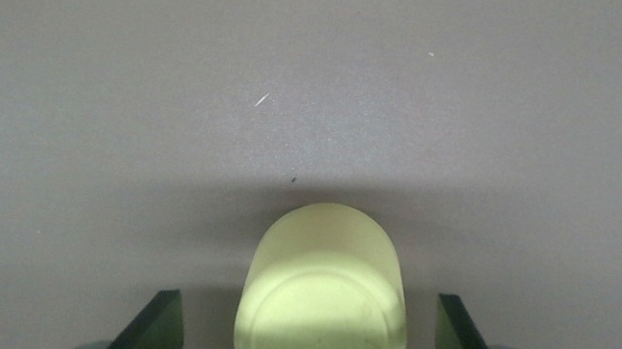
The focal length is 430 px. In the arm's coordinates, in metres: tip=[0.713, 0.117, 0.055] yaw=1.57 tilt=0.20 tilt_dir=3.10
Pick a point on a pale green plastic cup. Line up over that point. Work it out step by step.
Pale green plastic cup: at (320, 323)
Where the gripper would land: (313, 304)
Error right in the picture ≈ 0.004 m
Error up in the picture ≈ 0.002 m
Picture right, in the arm's axes = (cos(yaw), sin(yaw)) = (cos(1.57), sin(1.57)) = (0.001, 1.000)
Picture up, in the arm's axes = (-sin(yaw), cos(yaw)) = (-1.000, 0.001)
Move = error right × picture right + error up × picture up = 0.004 × (0.001, 1.000) + 0.002 × (-1.000, 0.001) = (-0.002, 0.004) m
Goal = tip + move = (0.713, 0.117) + (-0.002, 0.004) = (0.711, 0.121) m
Length of the move = √((-0.002)² + 0.004²) = 0.004 m
Lined up before moving (within 0.02 m)? 0.004 < 0.02, so yes
